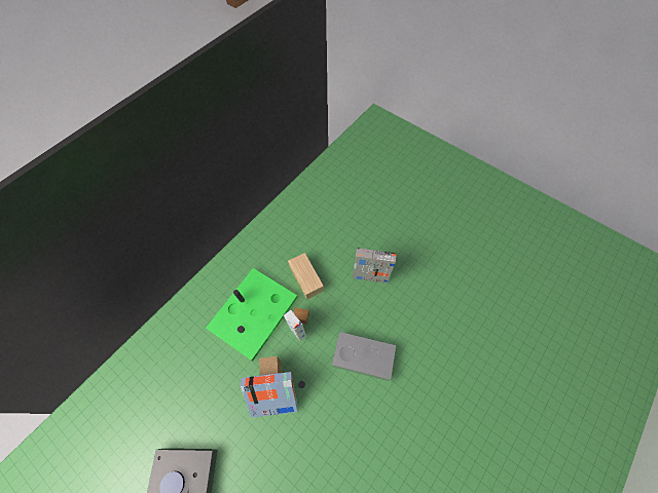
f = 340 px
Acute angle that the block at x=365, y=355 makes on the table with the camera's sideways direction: 14 degrees
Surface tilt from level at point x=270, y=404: 60 degrees
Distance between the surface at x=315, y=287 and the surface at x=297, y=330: 159 mm
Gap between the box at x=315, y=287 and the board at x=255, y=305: 20 mm
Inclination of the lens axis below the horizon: 63 degrees
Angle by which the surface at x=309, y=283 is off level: 0 degrees
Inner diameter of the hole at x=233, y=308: 33 mm
